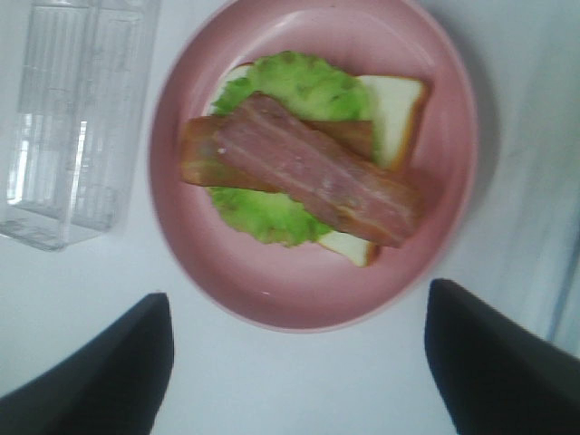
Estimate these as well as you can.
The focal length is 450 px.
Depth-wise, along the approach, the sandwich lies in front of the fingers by 151 millimeters.
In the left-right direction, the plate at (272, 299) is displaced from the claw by 13 millimeters to the left.
